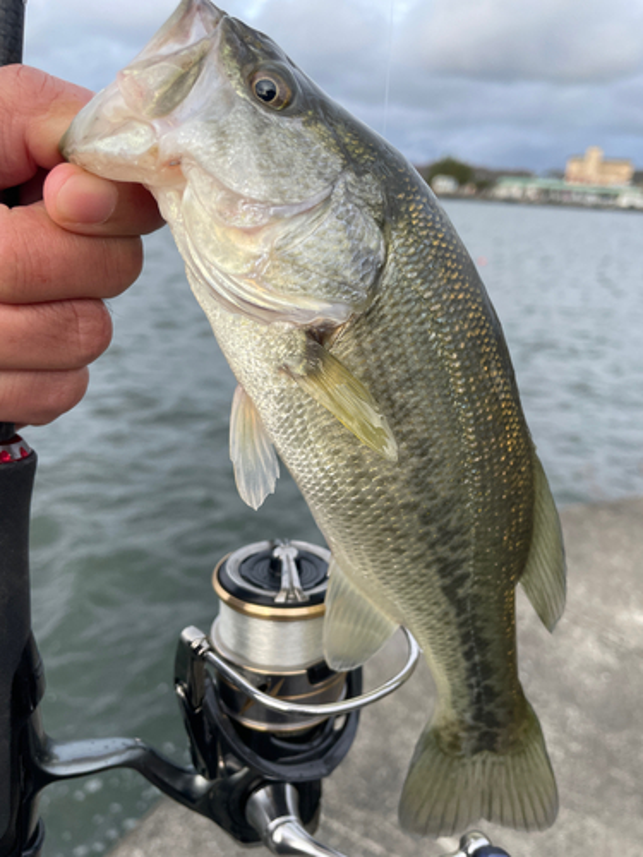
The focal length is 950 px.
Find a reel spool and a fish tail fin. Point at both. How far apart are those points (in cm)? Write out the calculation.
Reel spool: at (275, 633), depth ~ 28.8 cm
Fish tail fin: at (479, 785), depth ~ 31.0 cm
Offset in the image plane ~ 8.5 cm
Depth offset = 31.0 - 28.8 = 2.2 cm
Distance = sqrt(offset in the image plane**2 + depth offset**2) = sqrt(8.5**2 + 2.2**2) = 8.8 cm
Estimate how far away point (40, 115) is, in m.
0.228
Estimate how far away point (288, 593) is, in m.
0.290
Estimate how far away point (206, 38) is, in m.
0.236
